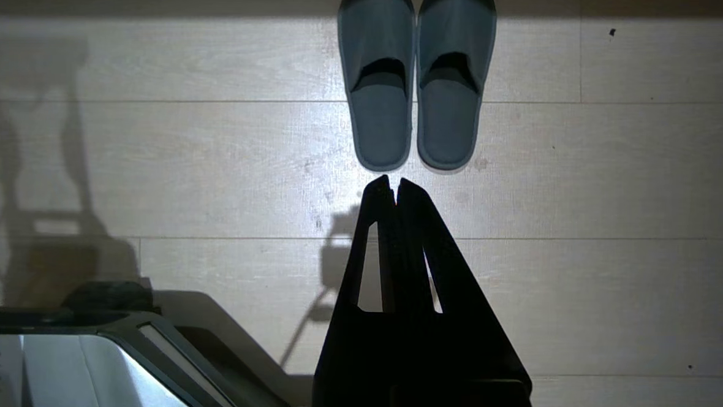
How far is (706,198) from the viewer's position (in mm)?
563

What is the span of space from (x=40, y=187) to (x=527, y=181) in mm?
703

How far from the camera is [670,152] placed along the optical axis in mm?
562

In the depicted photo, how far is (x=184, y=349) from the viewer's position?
382 millimetres

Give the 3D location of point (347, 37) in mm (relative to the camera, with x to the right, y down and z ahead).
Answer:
(-20, -230, 546)

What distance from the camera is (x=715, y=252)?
1.847ft

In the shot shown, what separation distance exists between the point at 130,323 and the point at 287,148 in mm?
304

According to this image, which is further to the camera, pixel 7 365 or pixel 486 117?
pixel 486 117

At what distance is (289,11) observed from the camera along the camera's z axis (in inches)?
22.39

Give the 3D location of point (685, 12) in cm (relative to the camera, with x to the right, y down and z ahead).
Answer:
(46.7, -27.5, 56.2)

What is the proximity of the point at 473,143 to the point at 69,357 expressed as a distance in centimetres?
50.1

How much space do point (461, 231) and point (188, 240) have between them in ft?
1.29

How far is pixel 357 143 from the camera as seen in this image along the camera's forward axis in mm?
564

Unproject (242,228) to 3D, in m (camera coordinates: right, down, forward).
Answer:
(-0.171, 0.035, 0.569)

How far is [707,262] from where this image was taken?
22.16 inches

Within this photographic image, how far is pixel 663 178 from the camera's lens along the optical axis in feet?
1.84

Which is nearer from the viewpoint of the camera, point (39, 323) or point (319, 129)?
point (39, 323)

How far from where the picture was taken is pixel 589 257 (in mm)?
562

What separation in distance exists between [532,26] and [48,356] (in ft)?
2.22

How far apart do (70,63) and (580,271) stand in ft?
2.61

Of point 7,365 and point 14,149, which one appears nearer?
point 7,365
